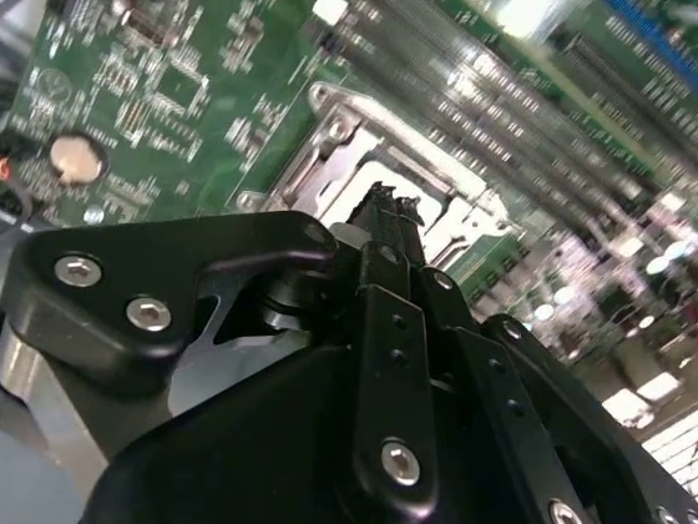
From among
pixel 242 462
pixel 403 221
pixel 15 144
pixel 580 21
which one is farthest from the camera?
pixel 15 144

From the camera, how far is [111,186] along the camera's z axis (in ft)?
0.684

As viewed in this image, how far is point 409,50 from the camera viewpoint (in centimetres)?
17.3

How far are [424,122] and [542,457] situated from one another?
0.461 ft

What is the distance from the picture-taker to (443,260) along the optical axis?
0.219m

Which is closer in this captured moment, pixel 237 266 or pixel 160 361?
pixel 160 361

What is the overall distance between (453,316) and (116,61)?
156 mm

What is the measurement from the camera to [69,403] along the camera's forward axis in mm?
66

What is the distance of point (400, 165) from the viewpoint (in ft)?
0.638

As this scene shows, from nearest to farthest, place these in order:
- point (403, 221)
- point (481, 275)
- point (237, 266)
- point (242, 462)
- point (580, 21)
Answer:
point (242, 462)
point (237, 266)
point (403, 221)
point (580, 21)
point (481, 275)

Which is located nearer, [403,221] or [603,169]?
[403,221]

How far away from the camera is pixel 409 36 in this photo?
171 mm

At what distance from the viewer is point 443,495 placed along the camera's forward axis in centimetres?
6.9

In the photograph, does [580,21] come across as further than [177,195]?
No

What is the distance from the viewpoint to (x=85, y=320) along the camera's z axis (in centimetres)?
6.6

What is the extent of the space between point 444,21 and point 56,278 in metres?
0.149

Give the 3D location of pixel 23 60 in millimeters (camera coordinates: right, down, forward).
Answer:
(-131, -81, 194)

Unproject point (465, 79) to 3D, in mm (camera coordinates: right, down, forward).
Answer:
(43, -67, 178)

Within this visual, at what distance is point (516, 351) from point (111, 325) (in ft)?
0.269

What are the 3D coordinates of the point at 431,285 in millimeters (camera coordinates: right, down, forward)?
(20, 6, 120)

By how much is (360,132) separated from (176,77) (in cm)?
7.2

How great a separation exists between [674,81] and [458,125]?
0.080 meters

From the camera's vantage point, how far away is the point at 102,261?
0.075 m
